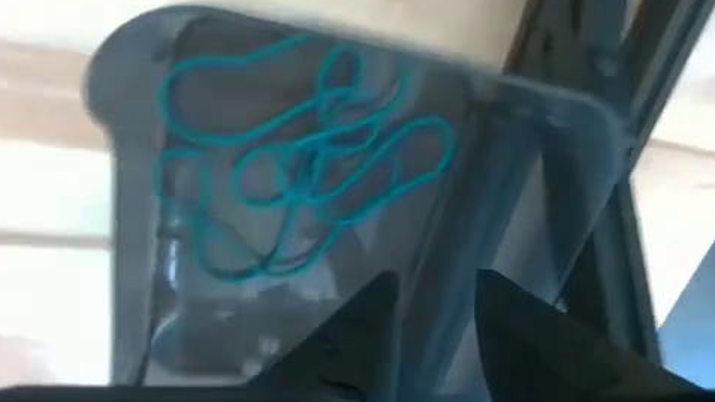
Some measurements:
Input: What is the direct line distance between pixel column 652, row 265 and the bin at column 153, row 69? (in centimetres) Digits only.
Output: 30.1
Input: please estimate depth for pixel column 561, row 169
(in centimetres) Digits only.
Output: 15.2
